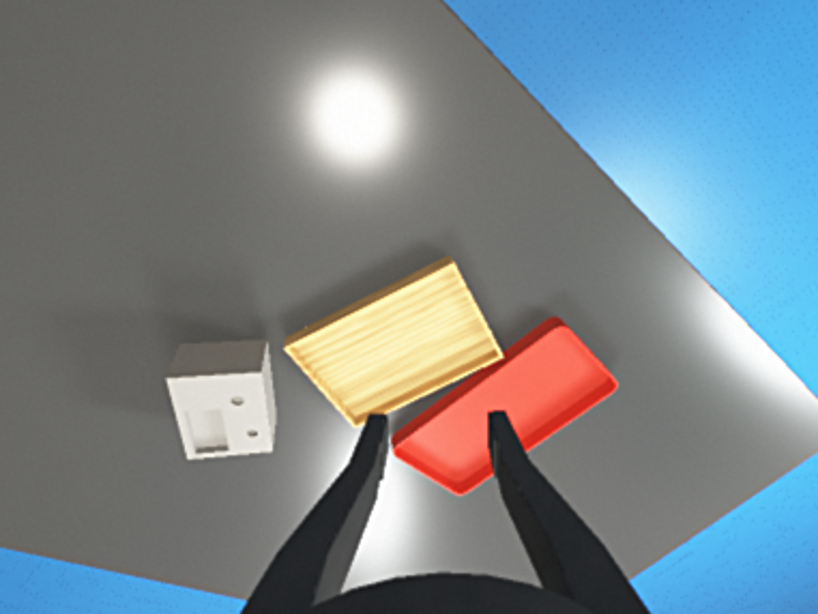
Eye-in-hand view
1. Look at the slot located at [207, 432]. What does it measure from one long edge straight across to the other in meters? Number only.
0.03
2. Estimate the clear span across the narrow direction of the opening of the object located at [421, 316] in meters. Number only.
0.12
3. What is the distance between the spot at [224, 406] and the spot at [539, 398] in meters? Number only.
0.33
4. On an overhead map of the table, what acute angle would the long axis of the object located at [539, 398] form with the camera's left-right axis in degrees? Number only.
42
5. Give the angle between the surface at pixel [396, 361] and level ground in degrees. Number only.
0
